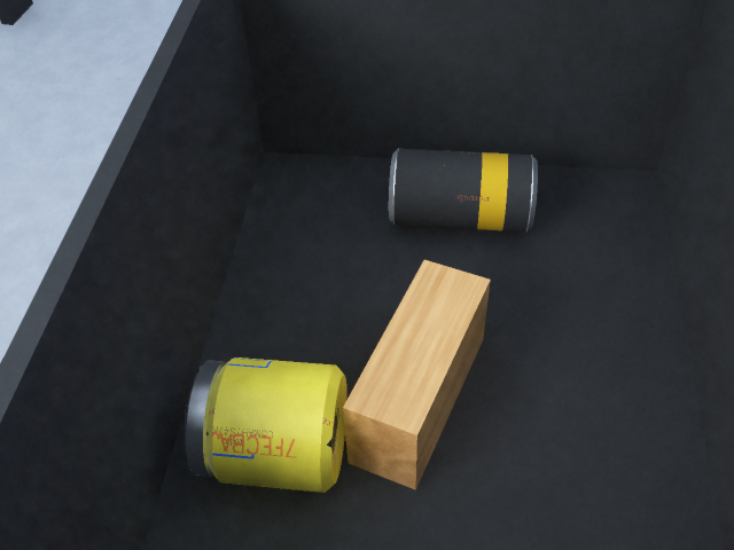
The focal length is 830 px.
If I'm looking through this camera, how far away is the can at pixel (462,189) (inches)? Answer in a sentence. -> The can at pixel (462,189) sits about 27.0 in away.
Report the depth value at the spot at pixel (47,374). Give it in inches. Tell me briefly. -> 15.6 in from the camera.
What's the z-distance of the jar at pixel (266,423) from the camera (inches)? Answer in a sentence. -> The camera is 20.3 in from the jar at pixel (266,423).
